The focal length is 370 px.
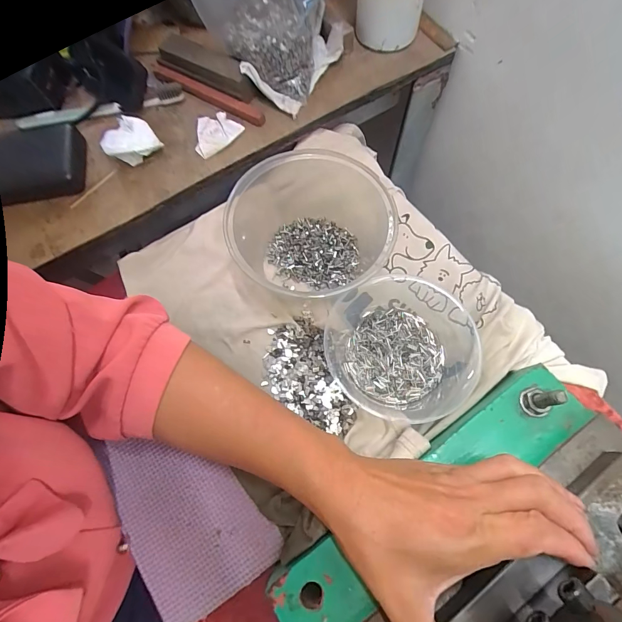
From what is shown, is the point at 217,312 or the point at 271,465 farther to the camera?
the point at 217,312

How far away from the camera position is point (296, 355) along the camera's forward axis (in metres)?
0.34

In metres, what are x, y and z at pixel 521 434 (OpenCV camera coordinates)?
(0.151, 0.089, 0.262)

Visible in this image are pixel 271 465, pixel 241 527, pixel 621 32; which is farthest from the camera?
pixel 621 32

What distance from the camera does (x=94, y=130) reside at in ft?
1.35

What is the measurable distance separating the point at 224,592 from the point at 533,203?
1.721ft

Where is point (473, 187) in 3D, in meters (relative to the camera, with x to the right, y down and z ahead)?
(0.222, -0.170, 0.501)

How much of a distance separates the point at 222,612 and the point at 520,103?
1.892 ft

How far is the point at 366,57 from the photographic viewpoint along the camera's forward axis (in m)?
0.43

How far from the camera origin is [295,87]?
1.295ft

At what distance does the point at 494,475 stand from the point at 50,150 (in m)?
0.48

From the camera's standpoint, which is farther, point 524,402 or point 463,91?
point 463,91

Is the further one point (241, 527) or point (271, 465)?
point (241, 527)

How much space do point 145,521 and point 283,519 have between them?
119 millimetres

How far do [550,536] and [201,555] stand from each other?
0.25 metres

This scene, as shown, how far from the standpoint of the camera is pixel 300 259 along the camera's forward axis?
373mm

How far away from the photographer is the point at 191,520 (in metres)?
0.30

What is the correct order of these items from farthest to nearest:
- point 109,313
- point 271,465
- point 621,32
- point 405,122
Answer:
1. point 405,122
2. point 621,32
3. point 109,313
4. point 271,465

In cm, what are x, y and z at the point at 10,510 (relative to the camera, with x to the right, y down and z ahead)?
(-18.3, 12.1, 22.2)

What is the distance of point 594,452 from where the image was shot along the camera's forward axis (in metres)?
0.25

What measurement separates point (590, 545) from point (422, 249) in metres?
0.27

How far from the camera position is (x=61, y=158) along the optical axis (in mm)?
365

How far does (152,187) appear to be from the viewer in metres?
0.38
